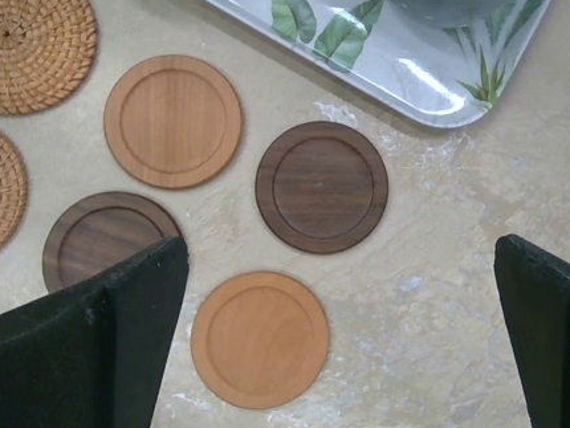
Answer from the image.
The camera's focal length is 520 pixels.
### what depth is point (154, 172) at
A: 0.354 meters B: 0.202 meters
A

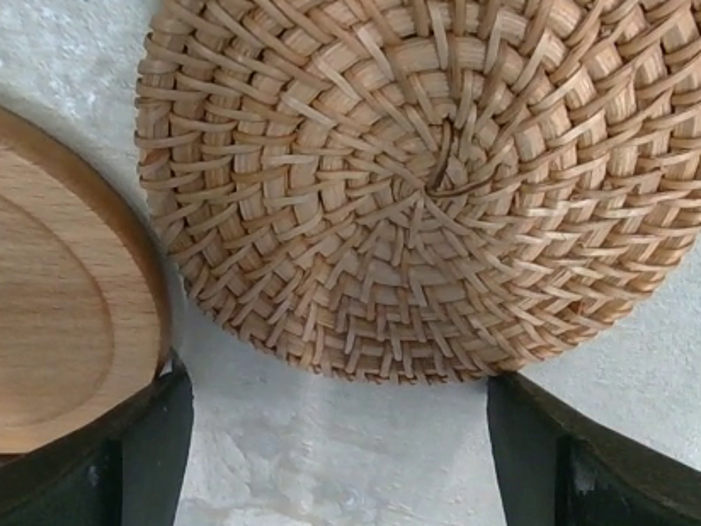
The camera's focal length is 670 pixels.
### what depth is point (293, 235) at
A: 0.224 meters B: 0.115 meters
B

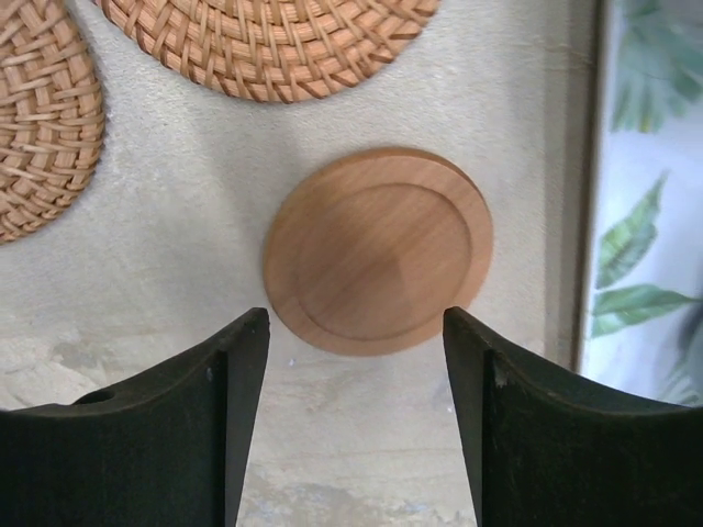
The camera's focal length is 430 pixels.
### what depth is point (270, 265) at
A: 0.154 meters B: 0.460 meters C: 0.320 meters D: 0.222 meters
A

